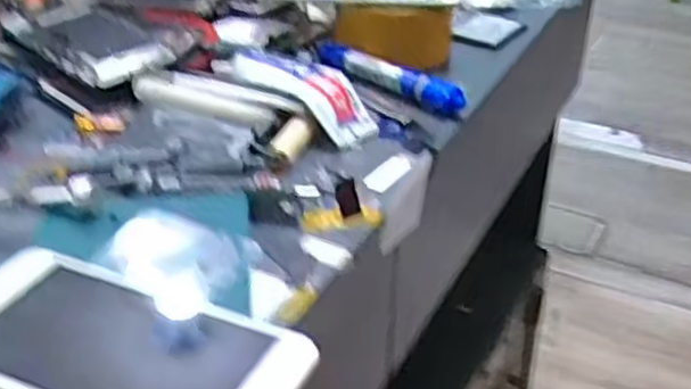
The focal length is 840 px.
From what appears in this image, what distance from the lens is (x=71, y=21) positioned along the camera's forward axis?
0.66 meters

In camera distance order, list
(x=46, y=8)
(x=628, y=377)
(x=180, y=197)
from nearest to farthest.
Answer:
(x=180, y=197), (x=46, y=8), (x=628, y=377)

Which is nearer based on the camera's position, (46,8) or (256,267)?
(256,267)

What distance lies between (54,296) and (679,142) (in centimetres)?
197.3

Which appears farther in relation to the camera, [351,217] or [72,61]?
[72,61]

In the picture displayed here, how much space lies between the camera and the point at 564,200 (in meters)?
1.84

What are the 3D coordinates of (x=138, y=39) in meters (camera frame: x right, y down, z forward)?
(-0.150, -0.113, 0.621)

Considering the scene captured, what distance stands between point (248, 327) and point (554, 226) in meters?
1.50

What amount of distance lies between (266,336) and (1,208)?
7.23 inches

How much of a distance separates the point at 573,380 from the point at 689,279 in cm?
39.9

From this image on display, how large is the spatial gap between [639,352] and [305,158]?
1.06 metres

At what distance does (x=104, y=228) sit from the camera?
439mm

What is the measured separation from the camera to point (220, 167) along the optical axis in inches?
19.27

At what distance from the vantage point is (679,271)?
1622 mm

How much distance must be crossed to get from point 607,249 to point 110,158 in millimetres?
1377

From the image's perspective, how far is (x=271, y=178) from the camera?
18.78 inches

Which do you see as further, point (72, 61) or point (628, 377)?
point (628, 377)

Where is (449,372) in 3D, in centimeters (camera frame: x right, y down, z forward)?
(12.8, 21.9, 102.8)

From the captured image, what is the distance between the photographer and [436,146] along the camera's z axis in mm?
551

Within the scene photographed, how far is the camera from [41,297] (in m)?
0.38

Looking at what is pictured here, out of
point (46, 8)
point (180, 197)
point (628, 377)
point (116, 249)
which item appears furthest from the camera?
point (628, 377)

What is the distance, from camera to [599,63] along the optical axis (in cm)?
251.8

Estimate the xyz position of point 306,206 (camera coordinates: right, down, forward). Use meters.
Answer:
(-0.022, 0.007, 0.482)
